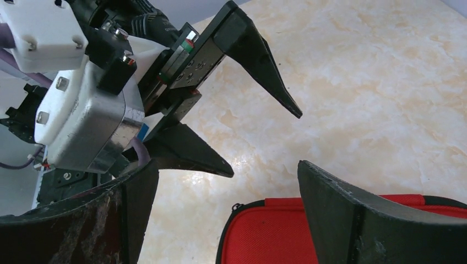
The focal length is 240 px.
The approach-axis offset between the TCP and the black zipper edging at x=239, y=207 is 2.9 cm.
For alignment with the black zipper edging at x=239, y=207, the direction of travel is right.
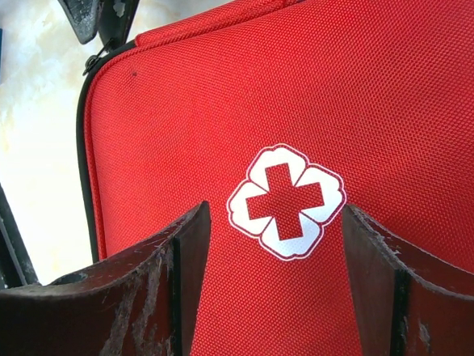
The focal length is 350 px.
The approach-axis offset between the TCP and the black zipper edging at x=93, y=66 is 11.5 cm.
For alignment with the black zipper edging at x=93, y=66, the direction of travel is left.
